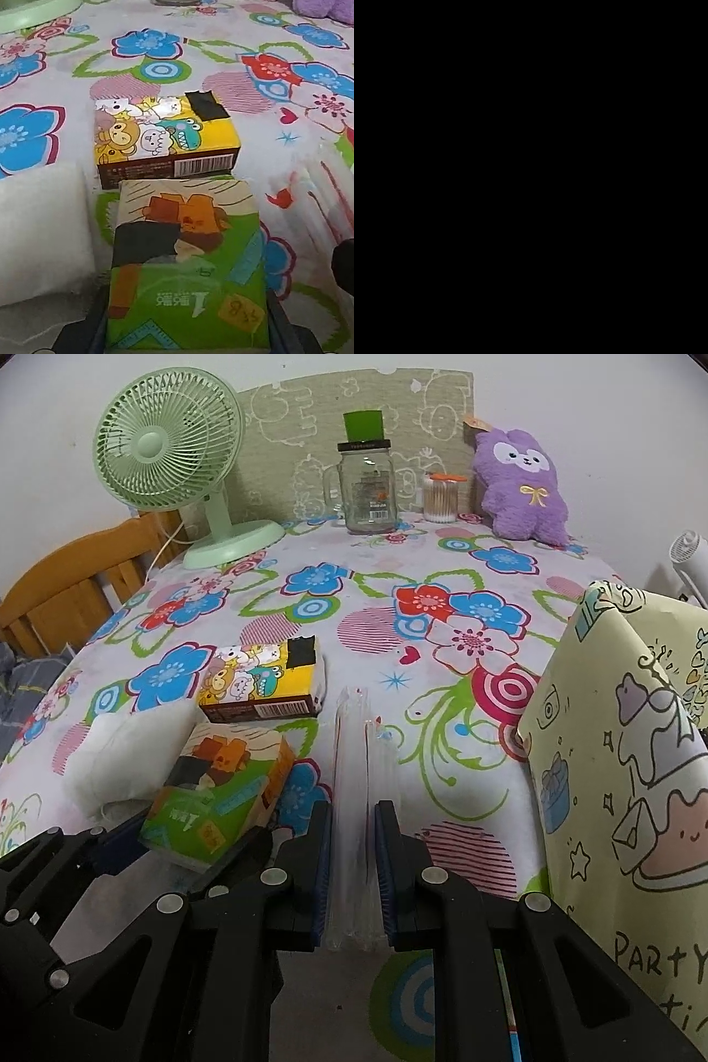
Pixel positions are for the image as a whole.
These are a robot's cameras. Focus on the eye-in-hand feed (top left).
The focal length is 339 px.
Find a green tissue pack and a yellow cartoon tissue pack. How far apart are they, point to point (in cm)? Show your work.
Green tissue pack: at (186, 263), depth ≈ 11.0 cm
Yellow cartoon tissue pack: at (164, 137), depth ≈ 16.4 cm
Offset in the image plane ≈ 5.4 cm
Depth offset = 16.4 - 11.0 = 5.4 cm
Total distance = sqrt(offset in the image plane^2 + depth offset^2) = sqrt(5.4^2 + 5.4^2) = 7.6 cm
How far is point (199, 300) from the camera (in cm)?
10.1
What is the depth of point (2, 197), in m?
0.137
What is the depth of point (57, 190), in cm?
14.2
